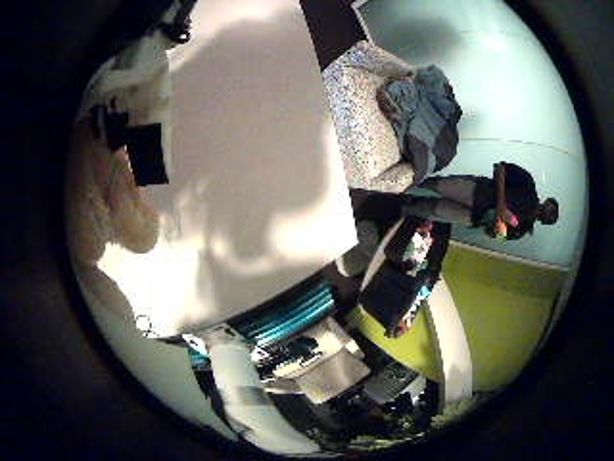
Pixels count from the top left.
> Of the speckled armchair at (361,116) and point (273,273), is the latter farther from the camera?
No
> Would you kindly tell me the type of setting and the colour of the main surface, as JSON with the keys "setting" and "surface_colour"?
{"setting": "indoor room", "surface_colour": "white"}
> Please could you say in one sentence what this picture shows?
It shows a sideways fisheye view of a room with a big white worktop, a speckled armchair and a person standing in the background.
> Using depth, how far is the white worktop at (258,164) from point (373,323)? (in centimetres) Roughly is fine.
Approximately 217 cm
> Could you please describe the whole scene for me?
This is a round, fisheye view of a room, turned on its side, with a large white worktop taking up much of the view. Beyond it are a speckled armchair with grey-blue fabric draped on it, a person in a dark top holding something colourful, and a lime-green area of wall. Various cluttered items can be seen near the bottom of the view.
